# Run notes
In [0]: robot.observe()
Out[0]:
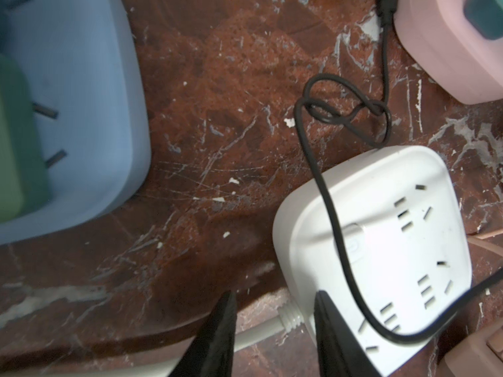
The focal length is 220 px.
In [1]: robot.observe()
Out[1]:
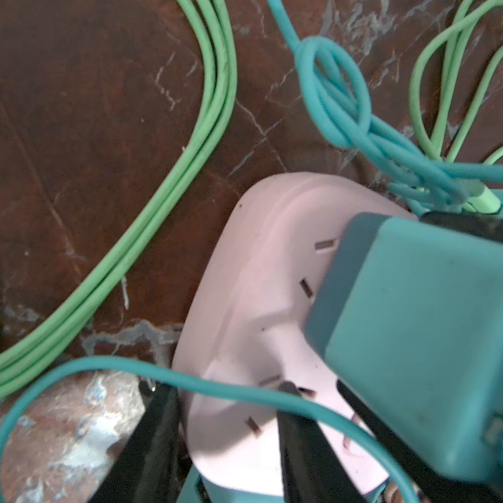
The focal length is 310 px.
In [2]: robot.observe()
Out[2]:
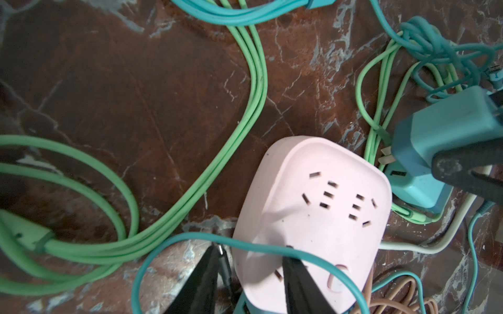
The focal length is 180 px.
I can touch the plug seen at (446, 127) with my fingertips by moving 0.11 m to the right, 0.06 m up and 0.03 m forward.
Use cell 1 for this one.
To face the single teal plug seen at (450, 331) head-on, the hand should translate 0.04 m to the right and 0.04 m up.
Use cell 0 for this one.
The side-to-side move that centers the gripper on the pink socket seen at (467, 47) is 0.10 m to the right.
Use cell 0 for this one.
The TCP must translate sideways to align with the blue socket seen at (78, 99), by 0.06 m to the left.
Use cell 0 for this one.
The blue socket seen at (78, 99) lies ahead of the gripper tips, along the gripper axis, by 0.01 m.
